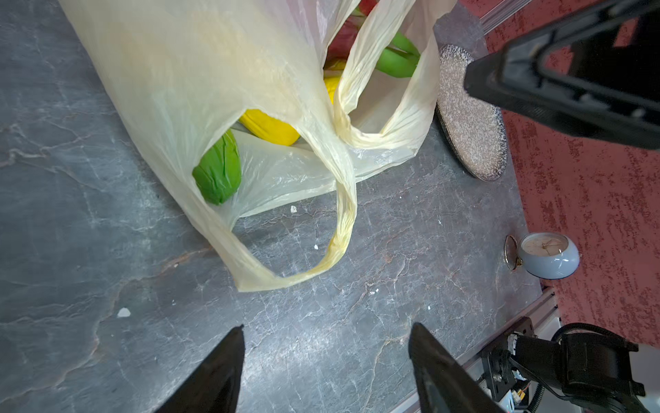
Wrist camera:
From where this photo was taken, how far away is the spot at [303, 309]? Use a full sentence. -> The depth of the spot at [303, 309] is 22.0 centimeters.
Distance of the plastic bag at [213, 72] from camera < 6.3 centimeters? Write 1 for yes and 0 for no. -> 0
I'd like the distance from the camera to the spot at [555, 257]. Use a full sentence. -> The range from the camera to the spot at [555, 257] is 42.3 centimeters.
quick q: the spot at [322, 153] under 40 centimeters from the cam? Write 1 for yes and 0 for no. -> 1
Can you estimate how far the plastic bag at [213, 72] is from the spot at [303, 309]? Use a full sentence. -> distance from the spot at [303, 309] to the plastic bag at [213, 72] is roughly 18.9 centimeters
